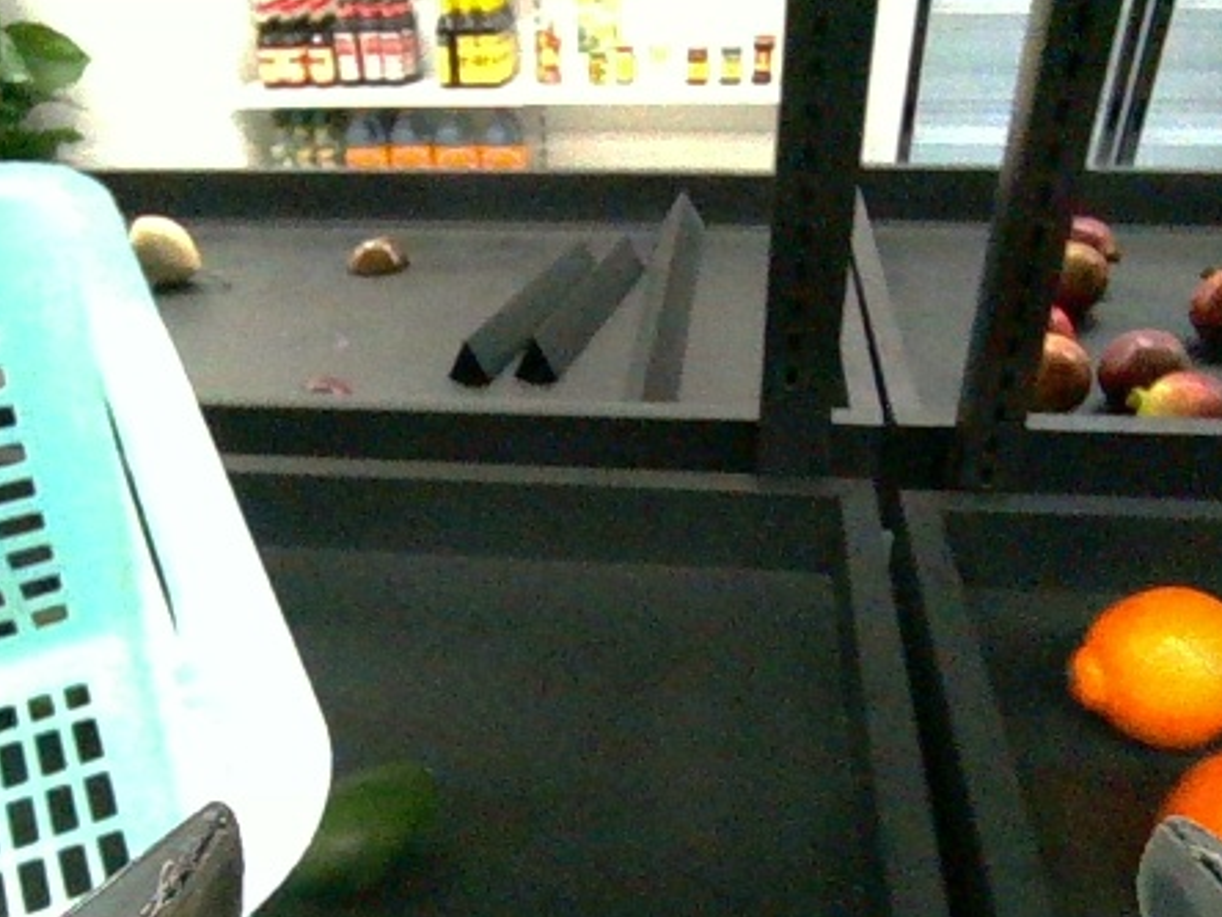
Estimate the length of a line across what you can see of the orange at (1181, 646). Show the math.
Actual size: about 9.8 cm
Edges: (1126, 730), (1214, 598)
Size in the image = sqrt((1214 - 1126)^2 + (730 - 598)^2) = 159 px
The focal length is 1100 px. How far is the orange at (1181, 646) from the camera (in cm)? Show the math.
Depth = focal length * actual size / size in the image = 1100 * 9.8 / 159 = 67.8 cm
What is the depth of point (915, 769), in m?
0.57
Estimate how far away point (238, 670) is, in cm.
21.8
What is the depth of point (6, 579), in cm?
41.0
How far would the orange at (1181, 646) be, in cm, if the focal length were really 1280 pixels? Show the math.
Depth = focal length * actual size / size in the image = 1280 * 9.8 / 159 = 78.9 cm
